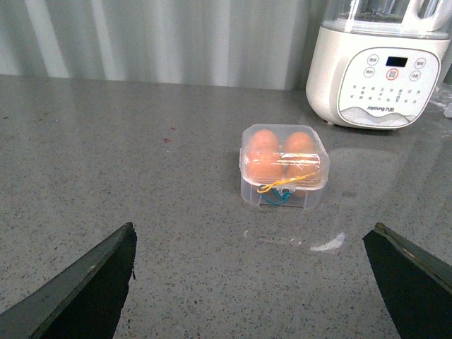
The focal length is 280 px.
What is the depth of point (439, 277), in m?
0.071
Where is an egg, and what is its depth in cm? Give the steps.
Position in the image: (264, 139)
Endpoints: (250, 139), (278, 140)
Span in pixels = √((278 − 250)² + (140 − 139)²) = 28 px
Real span ≈ 3.6 cm
Depth = focal length × real span ÷ span in pixels = 280 × 3.6 ÷ 28 = 36.0 cm
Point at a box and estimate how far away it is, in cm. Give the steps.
Position in the image: (284, 160)
Endpoints: (240, 162), (328, 168)
Span in pixels = √((328 − 240)² + (168 − 162)²) = 88 px
Real span ≈ 9.8 cm
Depth = focal length × real span ÷ span in pixels = 280 × 9.8 ÷ 88 = 31.2 cm
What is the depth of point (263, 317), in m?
0.215
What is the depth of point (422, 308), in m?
0.076
